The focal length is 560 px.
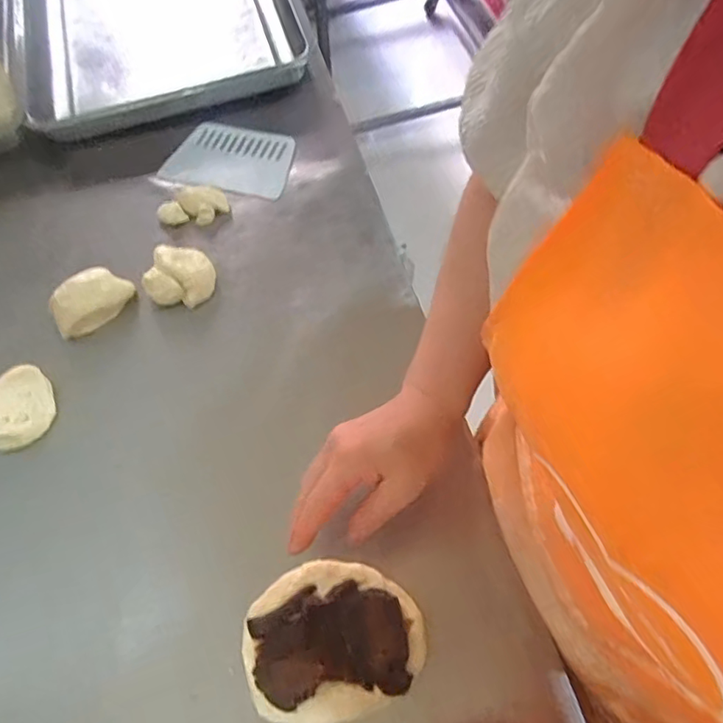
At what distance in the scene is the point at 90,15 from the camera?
0.819m

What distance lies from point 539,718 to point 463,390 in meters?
0.270

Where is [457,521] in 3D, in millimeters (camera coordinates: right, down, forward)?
(90, 152, 531)

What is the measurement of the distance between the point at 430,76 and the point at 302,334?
144.5 centimetres

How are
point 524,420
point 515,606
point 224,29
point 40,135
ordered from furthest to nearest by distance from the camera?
point 224,29
point 40,135
point 515,606
point 524,420

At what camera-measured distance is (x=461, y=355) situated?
17.19 inches

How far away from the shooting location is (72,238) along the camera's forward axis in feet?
2.173

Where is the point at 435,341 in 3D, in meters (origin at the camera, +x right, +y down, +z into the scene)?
(0.057, -0.015, 0.440)

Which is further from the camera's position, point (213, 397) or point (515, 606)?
point (213, 397)

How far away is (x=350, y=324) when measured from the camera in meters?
0.630

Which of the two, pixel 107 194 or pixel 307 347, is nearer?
pixel 307 347

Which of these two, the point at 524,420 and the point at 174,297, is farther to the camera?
the point at 174,297

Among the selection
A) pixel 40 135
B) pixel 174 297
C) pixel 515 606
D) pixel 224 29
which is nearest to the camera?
pixel 515 606

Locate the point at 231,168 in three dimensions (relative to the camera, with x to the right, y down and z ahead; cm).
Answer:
(-16.5, -24.3, 71.0)

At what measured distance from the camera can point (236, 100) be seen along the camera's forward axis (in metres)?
0.745

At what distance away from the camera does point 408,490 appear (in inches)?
15.78

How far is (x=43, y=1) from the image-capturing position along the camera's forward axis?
2.863ft

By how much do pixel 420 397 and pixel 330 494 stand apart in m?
0.100

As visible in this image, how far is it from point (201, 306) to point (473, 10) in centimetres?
165.3

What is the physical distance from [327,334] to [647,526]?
0.445 m

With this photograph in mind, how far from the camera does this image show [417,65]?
1.726 metres

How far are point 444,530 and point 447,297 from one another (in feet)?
0.754

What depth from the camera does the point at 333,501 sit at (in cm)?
40.1
